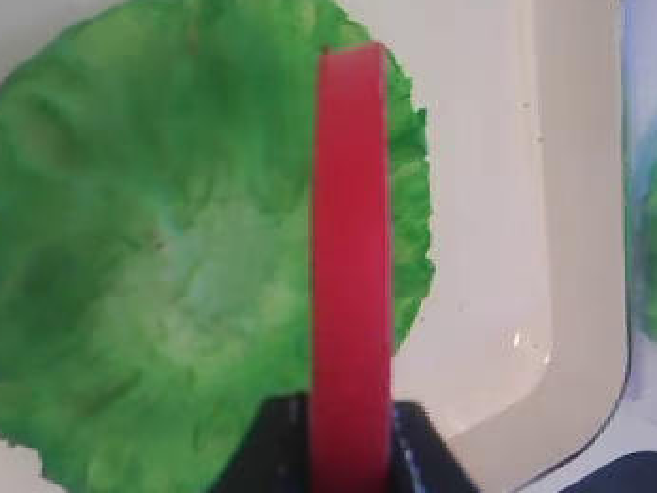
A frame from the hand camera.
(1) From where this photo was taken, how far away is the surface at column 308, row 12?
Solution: ~0.209 meters
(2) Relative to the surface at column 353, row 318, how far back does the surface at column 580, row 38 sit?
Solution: ~0.166 meters
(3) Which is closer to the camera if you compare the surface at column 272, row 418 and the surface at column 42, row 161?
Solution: The surface at column 272, row 418
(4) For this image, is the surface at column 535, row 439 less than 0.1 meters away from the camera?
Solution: No
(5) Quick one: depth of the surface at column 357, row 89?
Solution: ~0.105 meters
